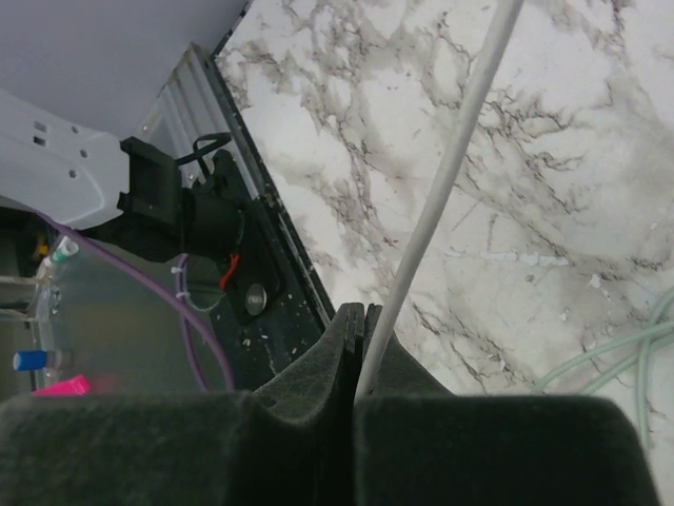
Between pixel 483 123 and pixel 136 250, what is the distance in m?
0.302

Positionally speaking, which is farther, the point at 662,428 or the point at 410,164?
the point at 410,164

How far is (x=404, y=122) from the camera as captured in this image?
1.204ft

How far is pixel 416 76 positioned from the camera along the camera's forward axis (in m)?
0.366

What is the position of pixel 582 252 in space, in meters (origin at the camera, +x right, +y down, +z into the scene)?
(0.148, 0.000, 0.261)

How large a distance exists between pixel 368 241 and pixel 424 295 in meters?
0.071

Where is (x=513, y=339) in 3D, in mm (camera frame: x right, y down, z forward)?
(113, 56, 282)

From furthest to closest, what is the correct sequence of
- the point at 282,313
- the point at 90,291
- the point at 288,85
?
the point at 90,291
the point at 288,85
the point at 282,313

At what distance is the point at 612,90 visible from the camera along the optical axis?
0.860ft

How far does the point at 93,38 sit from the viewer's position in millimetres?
571

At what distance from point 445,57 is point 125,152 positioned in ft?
0.862

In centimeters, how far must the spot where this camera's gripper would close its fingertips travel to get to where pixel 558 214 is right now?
18.5

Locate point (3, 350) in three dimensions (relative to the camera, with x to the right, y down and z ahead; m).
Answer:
(-1.541, 0.454, 2.264)

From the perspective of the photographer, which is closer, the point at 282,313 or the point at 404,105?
the point at 404,105

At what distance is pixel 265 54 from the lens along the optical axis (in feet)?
1.681

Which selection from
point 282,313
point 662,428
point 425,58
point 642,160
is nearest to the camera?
point 662,428

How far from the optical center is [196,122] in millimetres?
584

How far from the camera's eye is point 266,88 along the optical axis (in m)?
0.501

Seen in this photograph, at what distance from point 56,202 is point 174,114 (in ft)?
1.044

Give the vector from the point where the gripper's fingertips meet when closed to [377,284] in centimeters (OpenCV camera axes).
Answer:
(2.3, 0.5, 21.3)

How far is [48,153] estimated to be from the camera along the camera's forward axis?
0.321 metres

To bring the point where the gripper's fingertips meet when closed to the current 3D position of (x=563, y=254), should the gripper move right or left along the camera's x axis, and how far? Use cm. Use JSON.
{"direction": "right", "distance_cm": 13.0}

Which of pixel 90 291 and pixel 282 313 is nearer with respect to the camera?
pixel 282 313

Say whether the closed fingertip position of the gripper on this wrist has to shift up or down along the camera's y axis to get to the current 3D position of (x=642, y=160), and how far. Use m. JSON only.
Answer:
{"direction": "up", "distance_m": 0.073}

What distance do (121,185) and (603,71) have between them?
0.348m

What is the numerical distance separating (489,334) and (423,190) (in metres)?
0.119

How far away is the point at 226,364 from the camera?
0.466 metres
